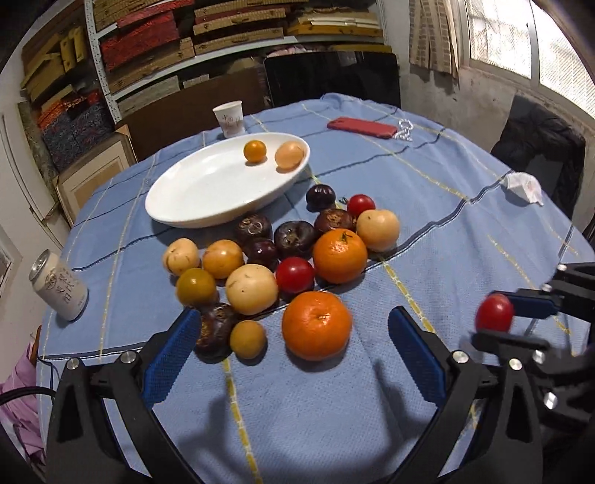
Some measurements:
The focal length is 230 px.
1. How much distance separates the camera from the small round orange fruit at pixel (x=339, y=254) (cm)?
17.4 cm
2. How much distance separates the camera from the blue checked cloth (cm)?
11.4 cm
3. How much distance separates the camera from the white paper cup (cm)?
46.1 cm
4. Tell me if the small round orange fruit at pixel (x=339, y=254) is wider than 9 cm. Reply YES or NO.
NO
